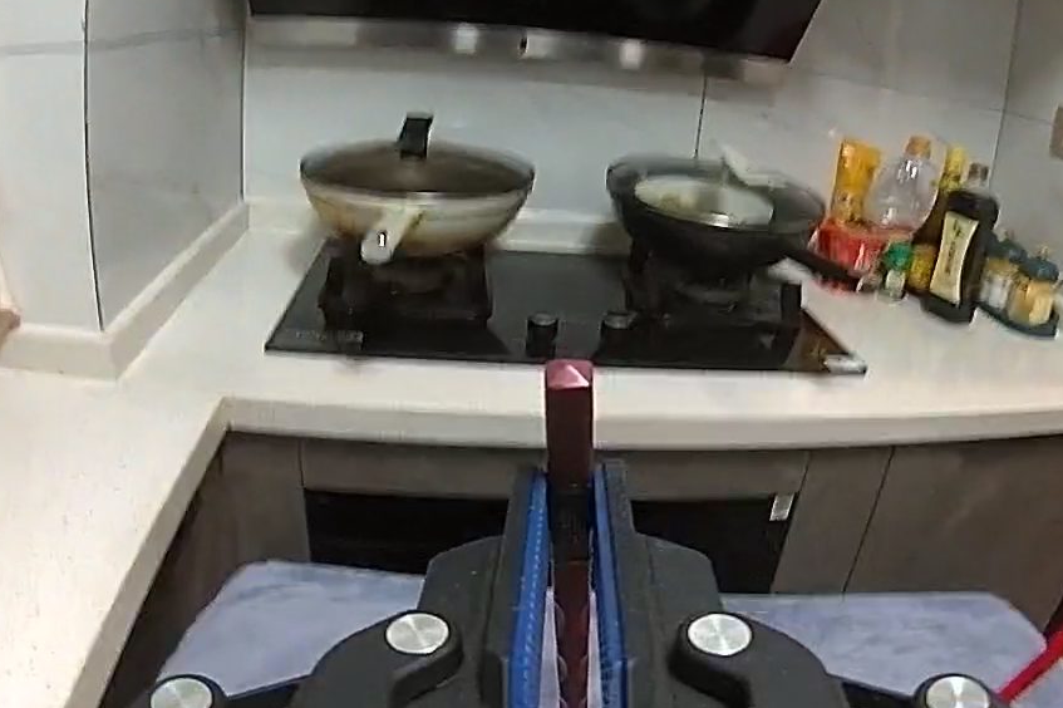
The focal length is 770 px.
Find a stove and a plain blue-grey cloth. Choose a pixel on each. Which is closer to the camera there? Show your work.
Stove: at (411, 308), depth ≈ 100.6 cm
Plain blue-grey cloth: at (270, 619), depth ≈ 53.8 cm
Depths: 53.8 < 100.6
Answer: plain blue-grey cloth
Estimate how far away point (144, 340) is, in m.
0.816
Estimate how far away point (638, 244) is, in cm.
110.7
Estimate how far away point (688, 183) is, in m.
1.113
